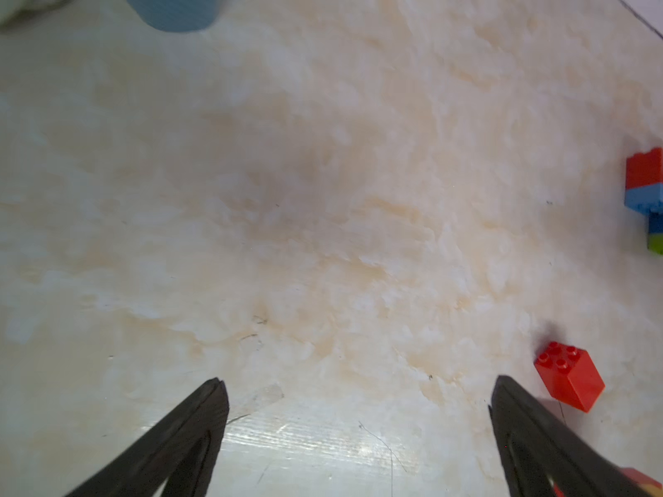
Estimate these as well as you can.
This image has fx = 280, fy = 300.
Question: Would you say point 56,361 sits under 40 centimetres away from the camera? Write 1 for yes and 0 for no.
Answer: 1

